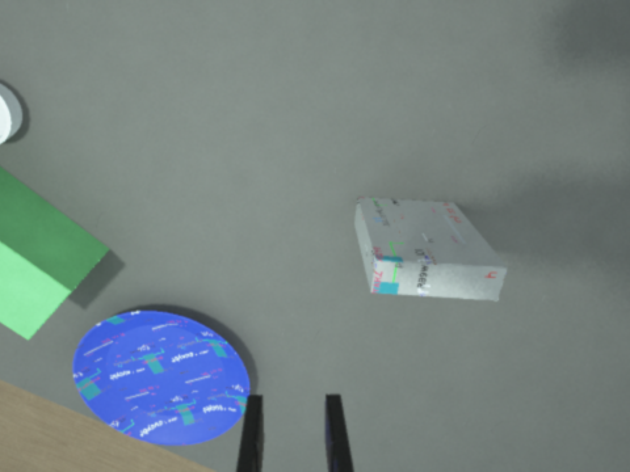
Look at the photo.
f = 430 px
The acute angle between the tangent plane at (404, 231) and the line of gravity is 0°.
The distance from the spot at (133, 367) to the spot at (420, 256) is 13 inches.
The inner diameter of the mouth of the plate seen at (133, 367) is 7 inches.
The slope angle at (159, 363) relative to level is 0°.
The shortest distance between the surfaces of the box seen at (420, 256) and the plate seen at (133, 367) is 6 inches.
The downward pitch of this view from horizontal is 64°.
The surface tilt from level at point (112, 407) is 30°.
